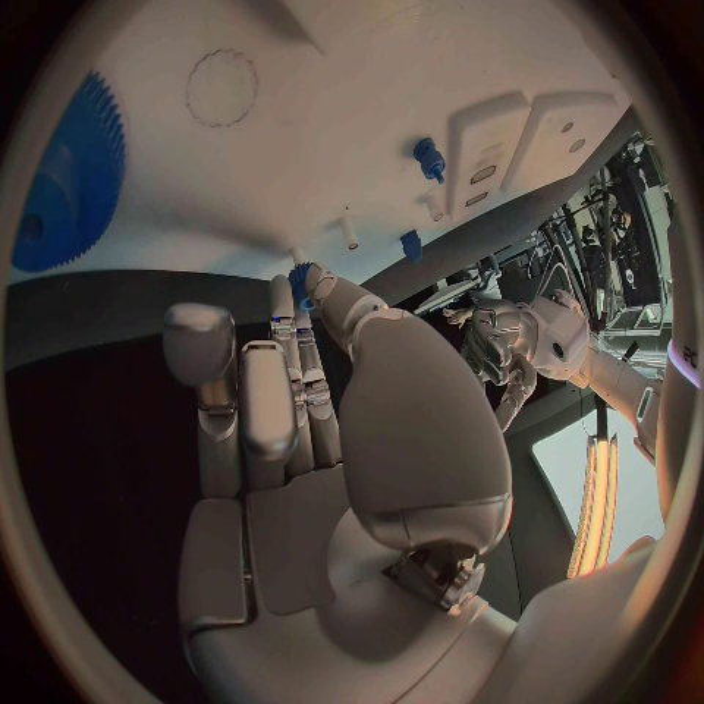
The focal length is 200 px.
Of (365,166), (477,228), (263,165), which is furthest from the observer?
(477,228)

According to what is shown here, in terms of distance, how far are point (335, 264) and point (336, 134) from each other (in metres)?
0.126

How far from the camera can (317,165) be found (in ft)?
0.261

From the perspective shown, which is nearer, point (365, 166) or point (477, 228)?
point (365, 166)

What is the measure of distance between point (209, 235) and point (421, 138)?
4.86 inches

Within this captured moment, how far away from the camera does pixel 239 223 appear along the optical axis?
9.0cm

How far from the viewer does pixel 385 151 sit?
84 mm

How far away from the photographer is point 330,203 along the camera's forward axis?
0.358 feet

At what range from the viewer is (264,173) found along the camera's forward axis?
7.1 cm

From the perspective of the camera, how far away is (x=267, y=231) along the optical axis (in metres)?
0.107

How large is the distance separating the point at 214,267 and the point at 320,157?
0.285ft

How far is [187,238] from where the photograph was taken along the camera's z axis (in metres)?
0.077

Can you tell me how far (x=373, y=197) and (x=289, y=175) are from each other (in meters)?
0.063

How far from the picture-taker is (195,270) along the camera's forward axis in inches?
3.99

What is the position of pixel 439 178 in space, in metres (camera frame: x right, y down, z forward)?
(0.052, -0.077, 0.087)

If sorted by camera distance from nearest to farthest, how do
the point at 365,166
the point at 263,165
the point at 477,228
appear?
the point at 263,165 < the point at 365,166 < the point at 477,228

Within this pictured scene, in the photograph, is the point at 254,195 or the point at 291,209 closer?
the point at 254,195

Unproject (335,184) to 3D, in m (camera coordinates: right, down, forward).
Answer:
(-0.006, -0.075, 0.096)

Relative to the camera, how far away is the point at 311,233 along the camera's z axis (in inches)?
5.13

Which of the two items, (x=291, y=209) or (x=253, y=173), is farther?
(x=291, y=209)

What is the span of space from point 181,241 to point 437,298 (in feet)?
5.354

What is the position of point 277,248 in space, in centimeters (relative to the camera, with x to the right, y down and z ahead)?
(-4.8, -5.8, 12.8)
